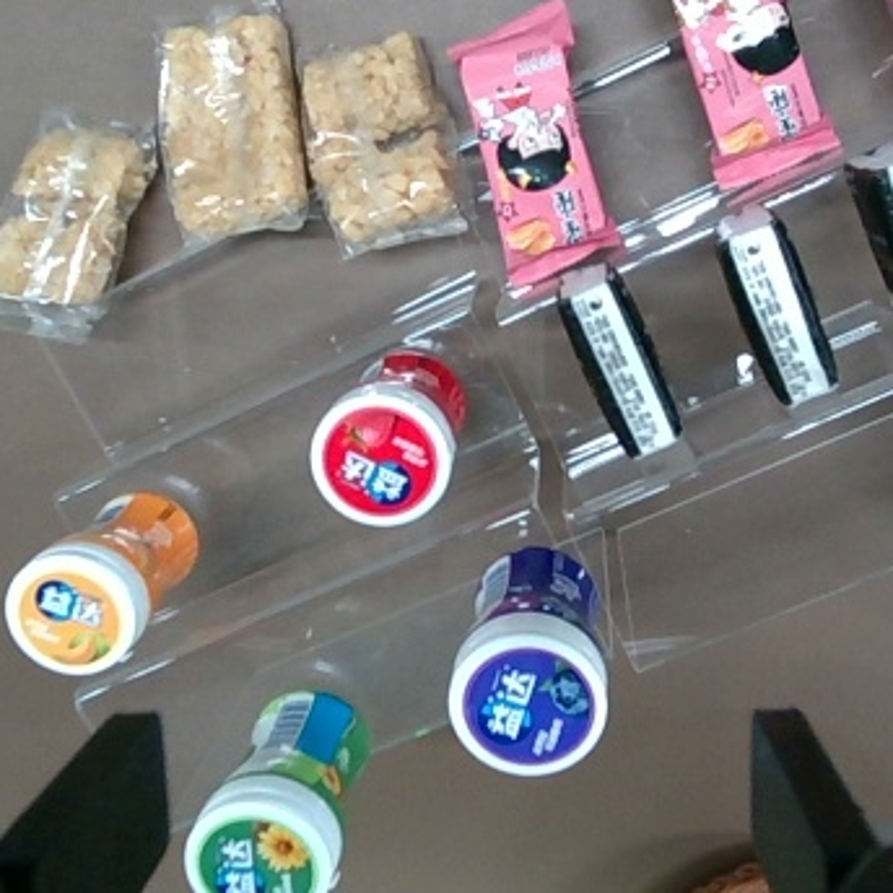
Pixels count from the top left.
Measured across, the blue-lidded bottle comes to 5.2 centimeters.
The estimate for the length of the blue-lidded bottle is 9.1 centimeters.
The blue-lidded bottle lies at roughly 34.0 centimeters from the camera.
